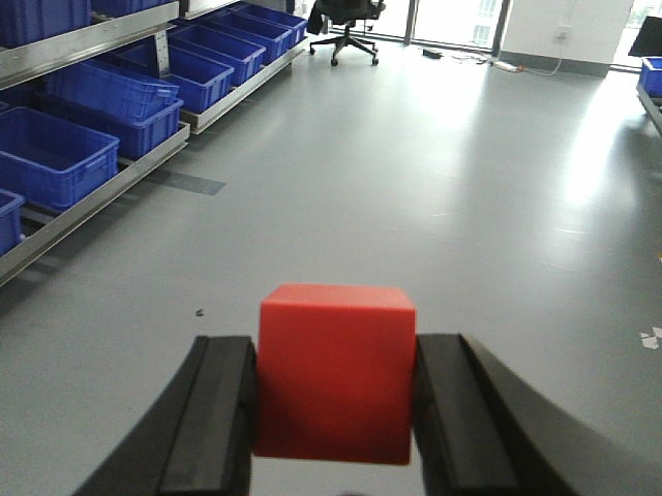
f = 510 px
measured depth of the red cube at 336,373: 0.4 feet
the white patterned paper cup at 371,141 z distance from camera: no white patterned paper cup visible
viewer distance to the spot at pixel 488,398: 0.3 feet
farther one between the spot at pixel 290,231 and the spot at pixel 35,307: the spot at pixel 290,231
